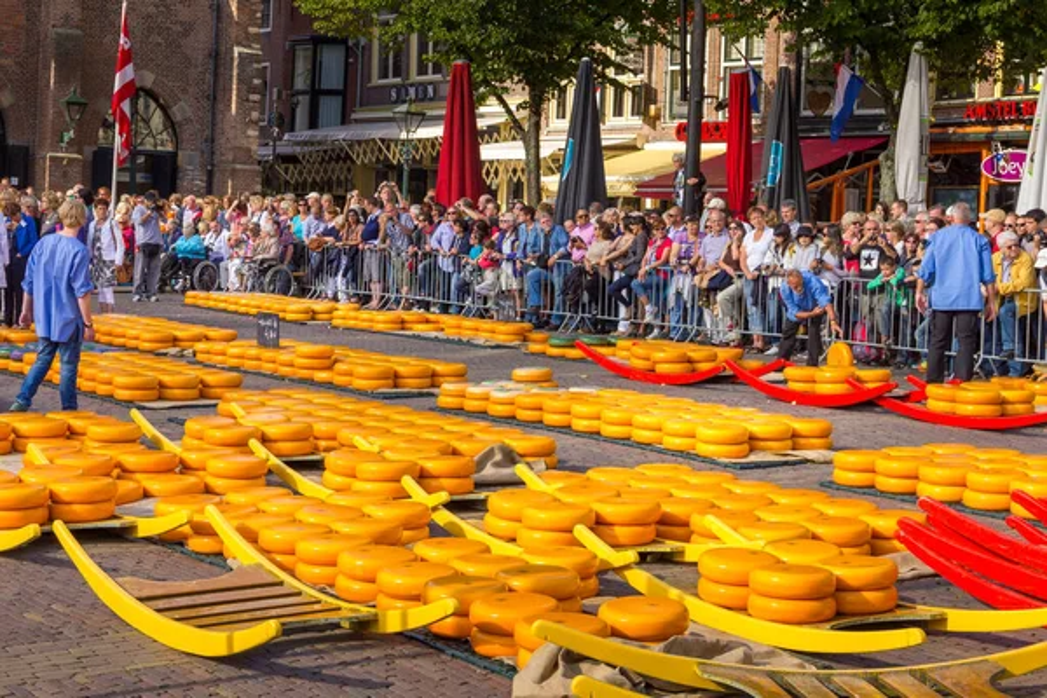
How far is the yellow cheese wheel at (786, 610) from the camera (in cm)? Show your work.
Edge pixels: (747, 608), (836, 611)
Real size ≈ 38.7 cm
Size in pixels = √((836 - 747)² + (611 - 608)²) = 89 px
Focal length ≈ 1750 px
Distance from the camera = focal length × real size / size in pixels = 1750 × 38.7 / 89 = 761.0 cm
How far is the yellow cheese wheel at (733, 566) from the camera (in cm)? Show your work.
Edge pixels: (698, 557), (778, 562)
Real size ≈ 35.9 cm
Size in pixels = √((778 - 698)² + (562 - 557)²) = 80 px
Distance from the camera = focal length × real size / size in pixels = 1750 × 35.9 / 80 = 785.3 cm
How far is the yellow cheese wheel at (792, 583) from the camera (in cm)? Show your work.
Edge pixels: (749, 580), (836, 583)
Real size ≈ 38.1 cm
Size in pixels = √((836 - 749)² + (583 - 580)²) = 87 px
Distance from the camera = focal length × real size / size in pixels = 1750 × 38.1 / 87 = 766.4 cm
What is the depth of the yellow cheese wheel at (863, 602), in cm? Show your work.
Edge pixels: (836, 604), (899, 599)
Real size ≈ 28.3 cm
Size in pixels = √((899 - 836)² + (604 - 599)²) = 63 px
Distance from the camera = focal length × real size / size in pixels = 1750 × 28.3 / 63 = 786.1 cm
